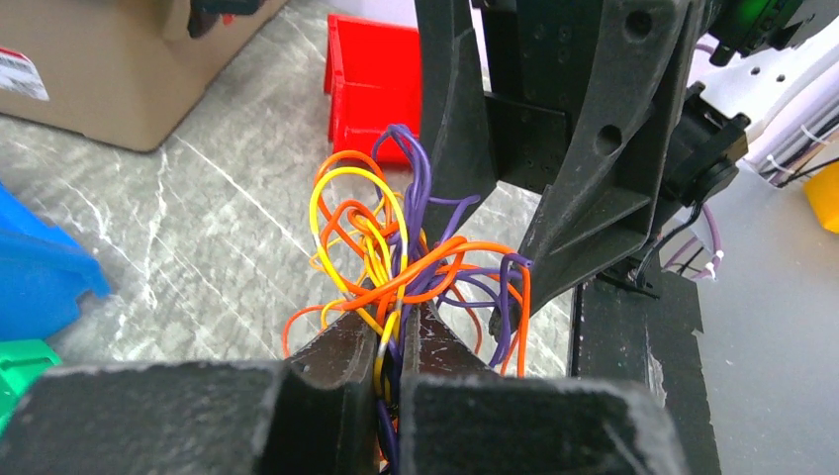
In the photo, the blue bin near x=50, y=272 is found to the left of the gripper.
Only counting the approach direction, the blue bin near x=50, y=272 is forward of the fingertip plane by 2 inches.
